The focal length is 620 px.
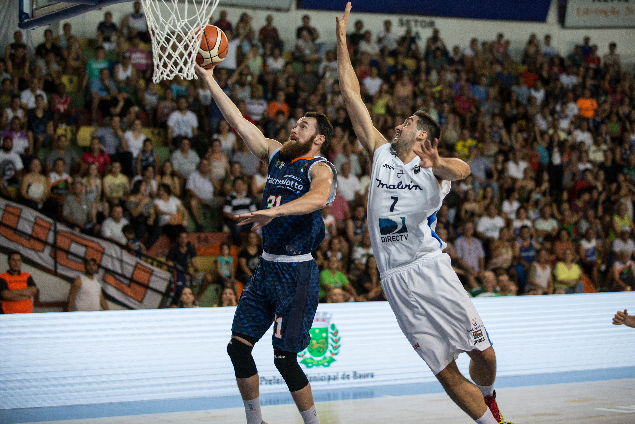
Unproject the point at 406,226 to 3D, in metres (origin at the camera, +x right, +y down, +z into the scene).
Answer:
(0.62, 0.10, 4.34)

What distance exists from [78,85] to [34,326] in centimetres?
696

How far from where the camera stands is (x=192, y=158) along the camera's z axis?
1100 cm

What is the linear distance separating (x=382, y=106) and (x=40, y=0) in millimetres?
8685

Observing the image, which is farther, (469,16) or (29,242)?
(469,16)

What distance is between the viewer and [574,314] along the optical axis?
27.3 ft

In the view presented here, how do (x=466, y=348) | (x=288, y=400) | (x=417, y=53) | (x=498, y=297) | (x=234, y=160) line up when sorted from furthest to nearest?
(x=417, y=53) > (x=234, y=160) > (x=498, y=297) > (x=288, y=400) > (x=466, y=348)

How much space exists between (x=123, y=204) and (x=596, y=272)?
28.3ft

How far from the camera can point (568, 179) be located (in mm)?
13289

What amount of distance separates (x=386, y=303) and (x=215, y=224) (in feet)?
14.1

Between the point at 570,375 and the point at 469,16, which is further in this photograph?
the point at 469,16

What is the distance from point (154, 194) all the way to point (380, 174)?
6447 millimetres

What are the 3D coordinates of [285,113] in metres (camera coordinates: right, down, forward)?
(-0.63, -1.98, 12.44)

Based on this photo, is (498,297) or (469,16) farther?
(469,16)

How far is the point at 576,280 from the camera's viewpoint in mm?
10930

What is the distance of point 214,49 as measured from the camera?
512cm

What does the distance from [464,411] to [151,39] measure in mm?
4647

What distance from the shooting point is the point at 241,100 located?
40.4 ft

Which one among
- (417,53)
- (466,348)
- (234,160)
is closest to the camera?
(466,348)

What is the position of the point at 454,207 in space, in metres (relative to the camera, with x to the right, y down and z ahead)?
(2.60, -0.08, 11.73)

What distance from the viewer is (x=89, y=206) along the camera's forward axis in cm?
961

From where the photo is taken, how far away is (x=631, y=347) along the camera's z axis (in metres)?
8.59

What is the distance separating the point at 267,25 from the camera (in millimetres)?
14625
